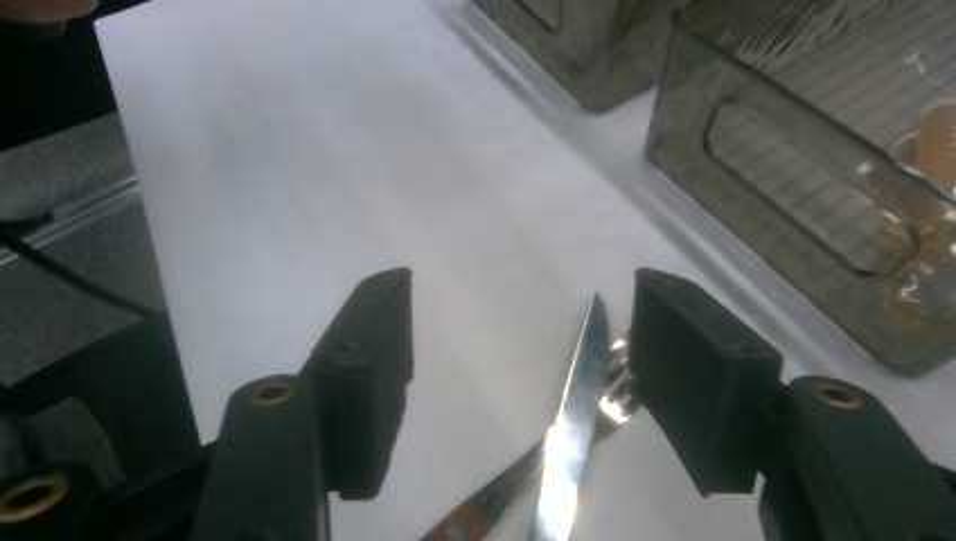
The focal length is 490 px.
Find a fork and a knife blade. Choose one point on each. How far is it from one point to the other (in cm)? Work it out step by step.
Fork: pixel (476, 508), depth ≈ 17.1 cm
Knife blade: pixel (569, 436), depth ≈ 18.7 cm
Difference in the image plane ≈ 4.0 cm
Depth difference = 18.7 - 17.1 = 1.6 cm
Total distance = sqrt(difference in the image plane^2 + depth difference^2) = sqrt(4.0^2 + 1.6^2) = 4.3 cm
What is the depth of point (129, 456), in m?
0.27
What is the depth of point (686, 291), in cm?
8.9
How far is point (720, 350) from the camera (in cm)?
7.1
